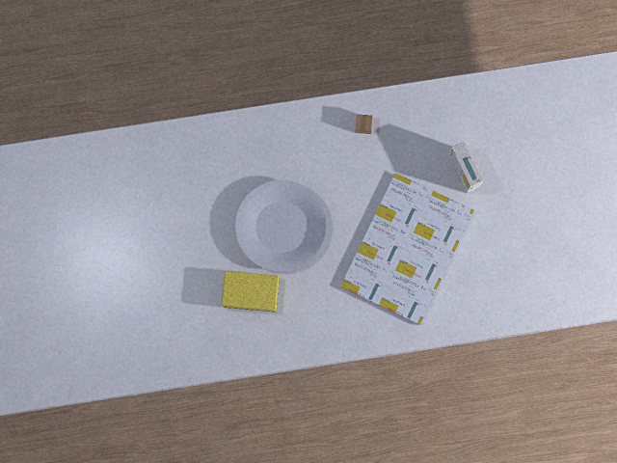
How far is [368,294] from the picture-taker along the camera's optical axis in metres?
2.496

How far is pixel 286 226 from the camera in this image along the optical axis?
8.281ft

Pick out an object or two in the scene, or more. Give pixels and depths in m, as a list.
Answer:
- book (407, 249): 2.508 m
- plate (281, 225): 2.524 m

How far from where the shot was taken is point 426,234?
251.1 centimetres

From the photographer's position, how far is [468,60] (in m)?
3.247

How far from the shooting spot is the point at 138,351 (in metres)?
2.496

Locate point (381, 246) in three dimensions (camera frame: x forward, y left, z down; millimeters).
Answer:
(2509, -138, 28)

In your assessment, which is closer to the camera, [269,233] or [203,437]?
[269,233]

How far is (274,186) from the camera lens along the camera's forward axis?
2523 mm

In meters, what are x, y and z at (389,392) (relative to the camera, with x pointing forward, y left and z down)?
(3.127, -0.192, 0.379)

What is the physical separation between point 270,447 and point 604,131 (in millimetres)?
1115

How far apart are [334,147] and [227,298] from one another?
1.177ft

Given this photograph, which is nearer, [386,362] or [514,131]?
[514,131]

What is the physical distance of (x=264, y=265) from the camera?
8.193 feet

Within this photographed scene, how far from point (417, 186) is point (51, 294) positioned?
726 millimetres

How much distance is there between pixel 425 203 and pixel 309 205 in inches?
8.67

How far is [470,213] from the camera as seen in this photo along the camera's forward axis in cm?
251.6
